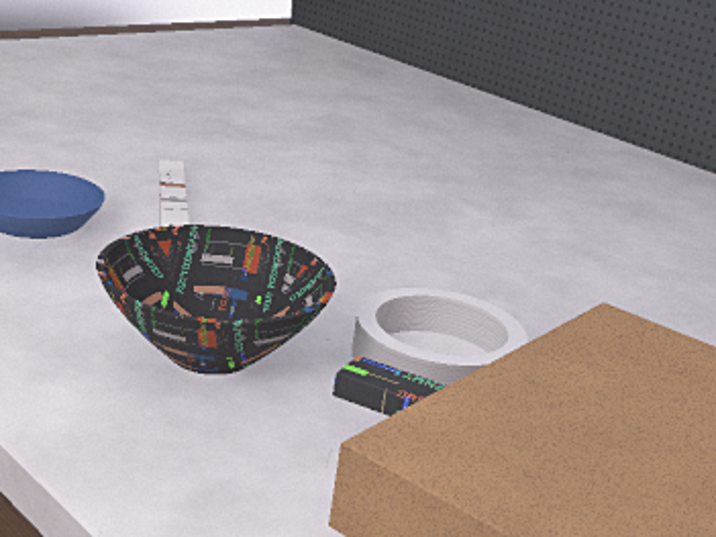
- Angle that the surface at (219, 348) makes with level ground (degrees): 52 degrees
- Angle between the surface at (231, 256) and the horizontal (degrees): 56 degrees
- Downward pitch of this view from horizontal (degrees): 23 degrees
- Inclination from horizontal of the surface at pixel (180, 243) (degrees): 61 degrees
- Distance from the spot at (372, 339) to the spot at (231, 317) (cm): 8.6 centimeters
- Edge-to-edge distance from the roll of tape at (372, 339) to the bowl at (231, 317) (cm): 2.8 centimeters
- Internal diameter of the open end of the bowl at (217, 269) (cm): 11.9 centimeters
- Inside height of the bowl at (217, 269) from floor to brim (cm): 4.4 centimeters
